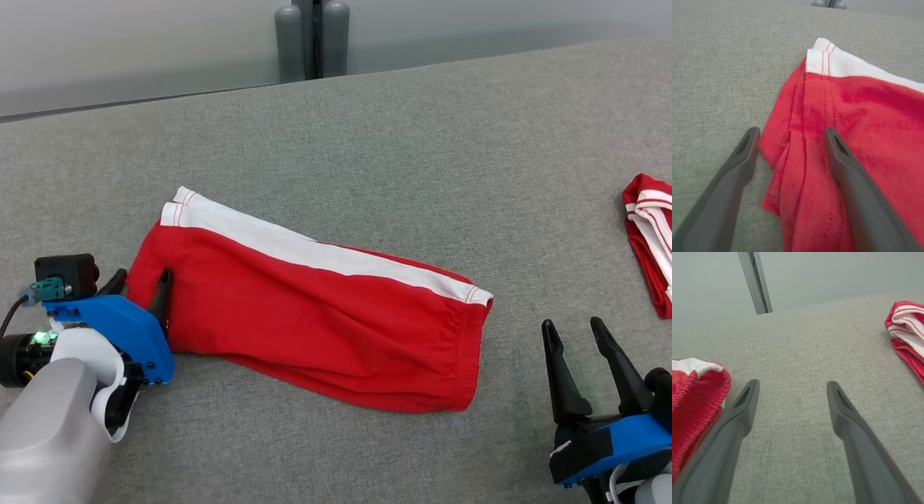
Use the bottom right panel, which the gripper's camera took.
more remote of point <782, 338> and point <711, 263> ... Point <711, 263>
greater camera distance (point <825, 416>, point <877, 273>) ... Point <877, 273>
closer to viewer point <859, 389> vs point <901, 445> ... Point <901, 445>
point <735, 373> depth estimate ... 0.205 m
